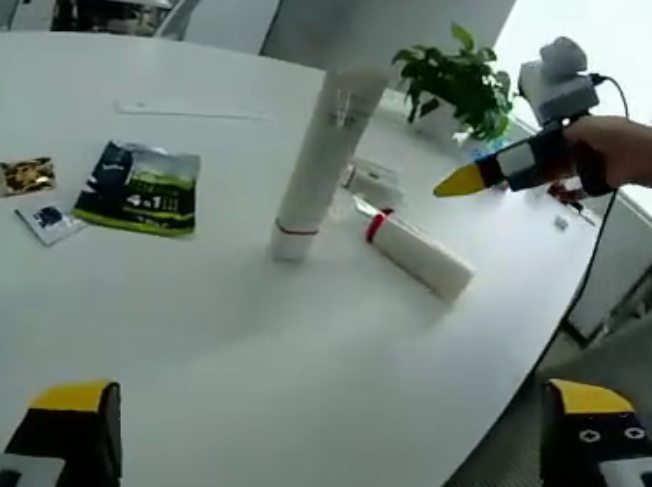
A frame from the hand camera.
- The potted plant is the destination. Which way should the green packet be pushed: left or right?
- Right.
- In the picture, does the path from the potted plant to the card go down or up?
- Down.
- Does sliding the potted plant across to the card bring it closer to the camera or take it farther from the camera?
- Closer.
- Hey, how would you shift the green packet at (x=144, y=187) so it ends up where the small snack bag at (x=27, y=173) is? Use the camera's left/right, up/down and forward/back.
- 115 mm to the left, 14 mm up, 65 mm back.
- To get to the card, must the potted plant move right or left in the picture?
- Left.
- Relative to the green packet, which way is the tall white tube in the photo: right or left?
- Right.
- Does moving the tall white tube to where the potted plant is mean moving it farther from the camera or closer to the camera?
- Farther.
